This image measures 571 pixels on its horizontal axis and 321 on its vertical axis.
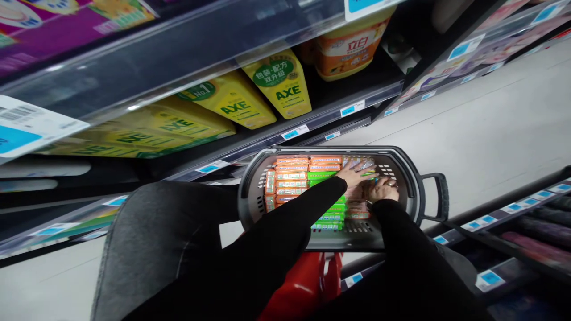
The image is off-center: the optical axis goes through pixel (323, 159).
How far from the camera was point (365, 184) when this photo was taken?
54.2cm

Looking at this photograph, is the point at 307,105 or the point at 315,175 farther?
the point at 315,175

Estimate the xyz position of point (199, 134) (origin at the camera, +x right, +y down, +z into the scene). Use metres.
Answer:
(-0.285, -0.075, 0.329)

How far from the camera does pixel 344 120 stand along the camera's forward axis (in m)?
0.671

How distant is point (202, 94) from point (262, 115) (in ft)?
0.426

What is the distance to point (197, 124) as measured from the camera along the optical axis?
0.935ft

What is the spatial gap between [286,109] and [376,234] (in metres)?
0.524

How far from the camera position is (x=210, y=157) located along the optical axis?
399mm

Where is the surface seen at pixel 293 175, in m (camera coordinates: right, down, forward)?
(-0.100, 0.073, 0.476)

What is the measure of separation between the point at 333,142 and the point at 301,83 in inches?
21.26

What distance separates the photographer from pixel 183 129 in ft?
0.928

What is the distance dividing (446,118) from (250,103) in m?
0.983

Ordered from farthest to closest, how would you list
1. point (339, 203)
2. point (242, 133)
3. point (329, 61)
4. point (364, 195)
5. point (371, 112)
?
point (371, 112) → point (364, 195) → point (339, 203) → point (242, 133) → point (329, 61)

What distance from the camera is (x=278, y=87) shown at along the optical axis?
242 mm

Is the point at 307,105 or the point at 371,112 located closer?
the point at 307,105

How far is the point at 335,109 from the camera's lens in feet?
1.280

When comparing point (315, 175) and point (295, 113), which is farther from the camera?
point (315, 175)

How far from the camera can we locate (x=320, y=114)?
1.297ft

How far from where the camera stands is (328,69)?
0.337m

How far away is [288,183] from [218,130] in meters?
0.275

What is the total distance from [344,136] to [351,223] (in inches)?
21.73

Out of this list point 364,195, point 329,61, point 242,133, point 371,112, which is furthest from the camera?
point 371,112

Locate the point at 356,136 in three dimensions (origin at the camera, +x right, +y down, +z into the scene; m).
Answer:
(0.185, -0.171, 0.806)
